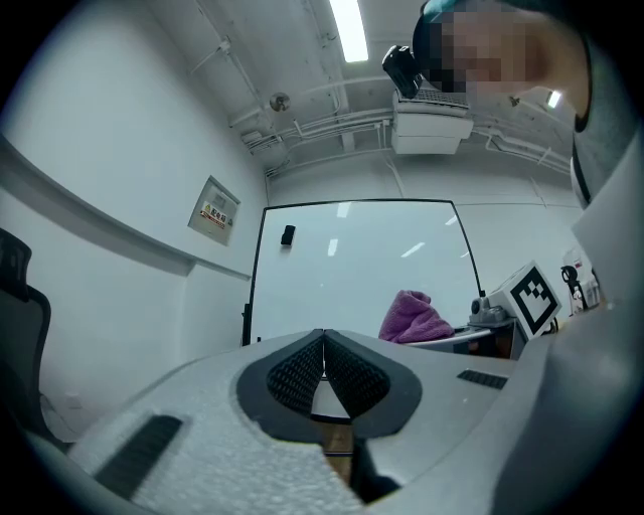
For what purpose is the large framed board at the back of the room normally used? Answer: It is normally used for writing and drawing with erasable markers.
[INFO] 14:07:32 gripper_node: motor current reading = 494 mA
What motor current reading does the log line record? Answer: The log line records a motor current reading of 494 mA.
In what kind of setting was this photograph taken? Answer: It was taken indoors, in a white-walled room with ceiling lights and exposed pipes.
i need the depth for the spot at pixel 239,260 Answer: approximately 1.54 meters
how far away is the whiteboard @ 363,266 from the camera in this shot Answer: approximately 0.73 meters
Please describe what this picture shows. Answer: A wide-angle view past a gripper with dark, textured fingers shows a white room with a large whiteboard, a bunched purple cloth, a box bearing a black-and-white square marker, and a person leaning in at the upper right with a blurred face.
